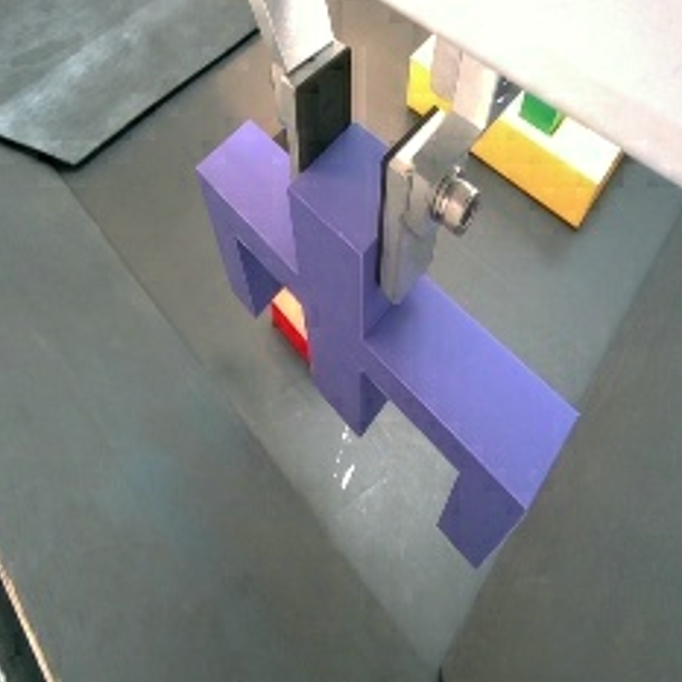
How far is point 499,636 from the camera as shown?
313 millimetres

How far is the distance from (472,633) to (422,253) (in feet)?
0.879

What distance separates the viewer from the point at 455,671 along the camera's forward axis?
31.6 cm

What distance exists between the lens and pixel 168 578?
26.2 centimetres

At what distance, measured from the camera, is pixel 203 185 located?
0.193 metres

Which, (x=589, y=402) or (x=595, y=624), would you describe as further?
(x=589, y=402)

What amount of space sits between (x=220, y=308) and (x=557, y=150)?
36.1 centimetres

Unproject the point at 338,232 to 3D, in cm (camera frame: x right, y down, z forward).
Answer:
(-0.1, -2.3, 13.0)

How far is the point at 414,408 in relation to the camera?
0.152m

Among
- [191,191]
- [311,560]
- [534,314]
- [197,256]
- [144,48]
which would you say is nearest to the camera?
[311,560]

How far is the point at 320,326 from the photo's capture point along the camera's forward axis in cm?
17.4

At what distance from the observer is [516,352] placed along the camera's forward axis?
1.424 ft

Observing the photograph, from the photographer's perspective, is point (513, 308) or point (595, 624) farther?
point (513, 308)

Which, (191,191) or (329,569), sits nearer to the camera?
(329,569)

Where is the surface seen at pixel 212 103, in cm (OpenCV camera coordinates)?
(-16.6, -22.9, 57.8)

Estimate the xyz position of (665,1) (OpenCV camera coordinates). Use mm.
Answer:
(37, -29, 52)

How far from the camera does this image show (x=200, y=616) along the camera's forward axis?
25.8 cm

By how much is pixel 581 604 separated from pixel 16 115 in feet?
2.103

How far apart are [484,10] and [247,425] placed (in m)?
0.359

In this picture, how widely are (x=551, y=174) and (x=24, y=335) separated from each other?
488 mm

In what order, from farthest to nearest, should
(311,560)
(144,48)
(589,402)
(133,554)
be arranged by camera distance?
(144,48) → (589,402) → (311,560) → (133,554)

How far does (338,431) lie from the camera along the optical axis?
405mm

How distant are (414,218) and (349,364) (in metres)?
0.067
